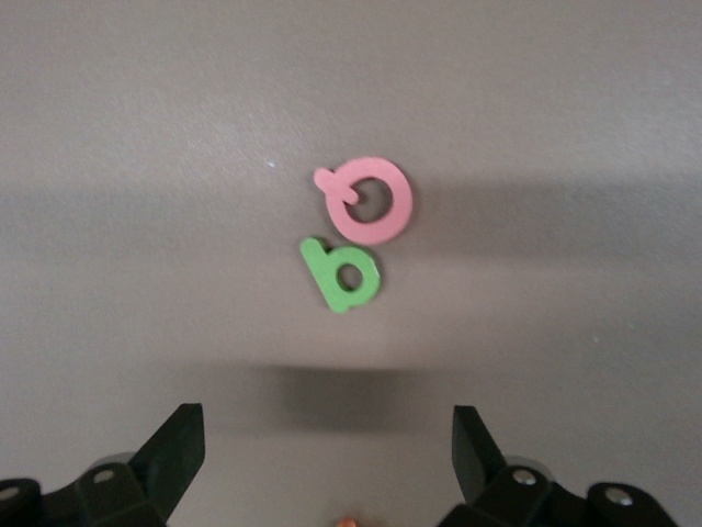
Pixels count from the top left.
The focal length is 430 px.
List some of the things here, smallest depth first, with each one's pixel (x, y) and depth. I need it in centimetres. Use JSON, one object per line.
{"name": "pink letter Q", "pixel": [336, 186], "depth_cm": 16.2}
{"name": "green letter b", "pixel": [324, 266], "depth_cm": 16.9}

